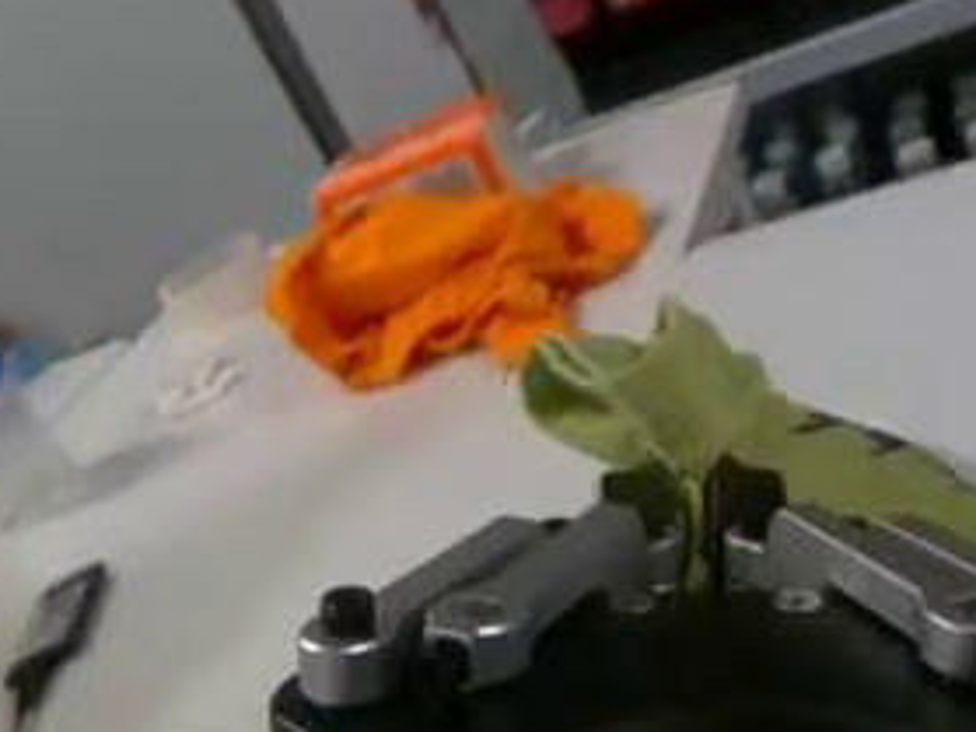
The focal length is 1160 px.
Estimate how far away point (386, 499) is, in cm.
59.4
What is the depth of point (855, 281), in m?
0.576
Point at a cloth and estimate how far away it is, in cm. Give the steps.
Location: (428, 274)
Opposite edges: (269, 311), (641, 245)
Size in pixels = sqrt((641 - 269)^2 + (311 - 245)^2) = 378 px
Physical size ≈ 24.0 cm
Depth = focal length * physical size / size in pixels = 1160 * 24.0 / 378 = 73.7 cm
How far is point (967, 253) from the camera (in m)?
0.552
